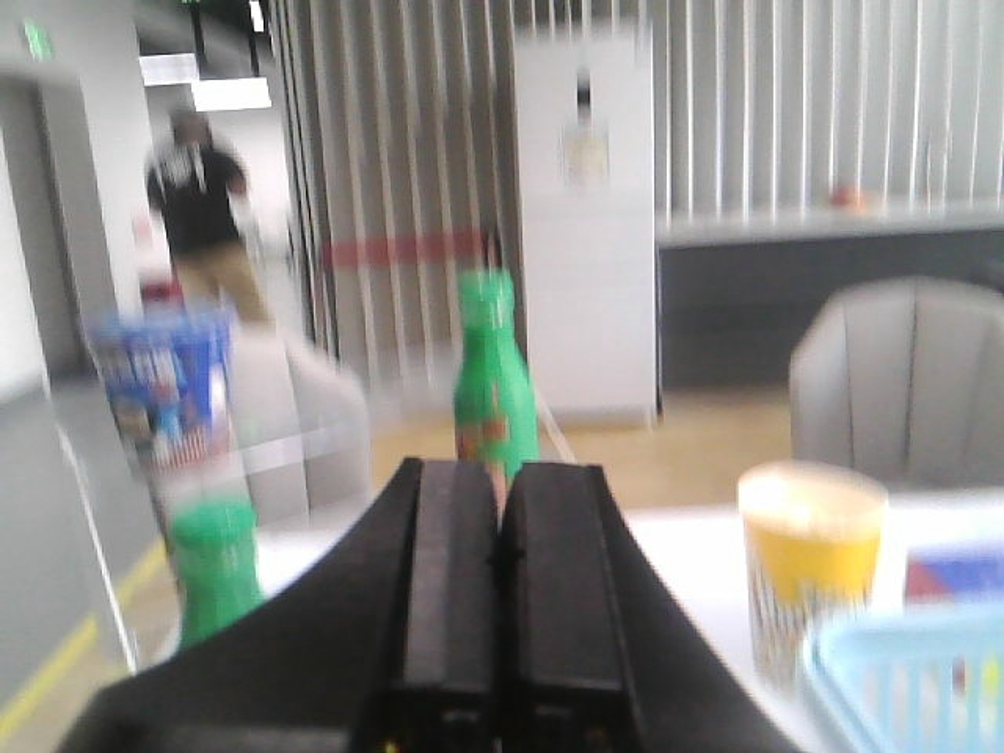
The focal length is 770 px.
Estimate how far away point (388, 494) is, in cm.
10.2
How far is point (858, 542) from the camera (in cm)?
61.1
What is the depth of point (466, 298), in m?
0.634
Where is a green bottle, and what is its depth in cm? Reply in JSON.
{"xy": [493, 396], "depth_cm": 59.5}
